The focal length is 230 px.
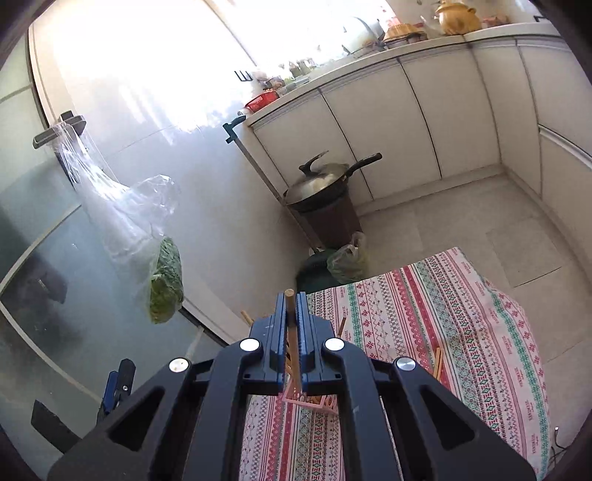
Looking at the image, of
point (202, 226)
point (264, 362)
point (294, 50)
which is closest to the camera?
point (264, 362)

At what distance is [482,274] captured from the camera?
0.595 meters

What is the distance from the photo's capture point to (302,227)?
3.432 ft

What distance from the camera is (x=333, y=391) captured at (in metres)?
0.068

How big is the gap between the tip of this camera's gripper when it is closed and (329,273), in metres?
0.839

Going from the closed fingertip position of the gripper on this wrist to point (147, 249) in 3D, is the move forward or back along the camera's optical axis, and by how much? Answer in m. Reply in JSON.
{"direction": "forward", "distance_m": 0.138}

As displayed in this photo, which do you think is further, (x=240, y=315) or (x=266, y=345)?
(x=240, y=315)

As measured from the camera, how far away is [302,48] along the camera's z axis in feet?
3.724

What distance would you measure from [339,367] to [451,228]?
40.50 inches

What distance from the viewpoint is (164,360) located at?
0.351m

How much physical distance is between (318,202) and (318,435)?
78.8 centimetres

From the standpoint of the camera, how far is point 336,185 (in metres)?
0.859

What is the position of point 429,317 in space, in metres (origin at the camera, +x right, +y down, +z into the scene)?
(0.274, 0.146, 0.380)

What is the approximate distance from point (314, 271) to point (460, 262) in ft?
2.155

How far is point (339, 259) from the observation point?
0.858 meters

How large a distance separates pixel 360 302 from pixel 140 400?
51.9cm

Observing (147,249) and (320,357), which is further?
(147,249)

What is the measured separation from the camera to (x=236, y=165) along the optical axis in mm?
893

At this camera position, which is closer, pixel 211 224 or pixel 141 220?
pixel 141 220

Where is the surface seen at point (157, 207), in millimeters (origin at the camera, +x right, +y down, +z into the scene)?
(-176, -49, 258)

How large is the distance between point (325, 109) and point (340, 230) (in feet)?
1.858

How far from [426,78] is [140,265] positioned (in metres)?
1.181

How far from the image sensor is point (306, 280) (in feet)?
3.370

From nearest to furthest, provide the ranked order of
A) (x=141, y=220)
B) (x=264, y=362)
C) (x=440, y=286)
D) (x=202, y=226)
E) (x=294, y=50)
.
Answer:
(x=264, y=362)
(x=141, y=220)
(x=440, y=286)
(x=202, y=226)
(x=294, y=50)

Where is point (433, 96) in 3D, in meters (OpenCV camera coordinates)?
(0.636, -0.667, 0.715)

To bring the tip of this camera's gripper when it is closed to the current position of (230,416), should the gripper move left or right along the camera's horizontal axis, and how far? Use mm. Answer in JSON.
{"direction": "left", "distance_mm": 18}

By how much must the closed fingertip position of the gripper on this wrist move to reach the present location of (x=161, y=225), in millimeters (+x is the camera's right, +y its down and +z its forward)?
(-174, -61, 137)
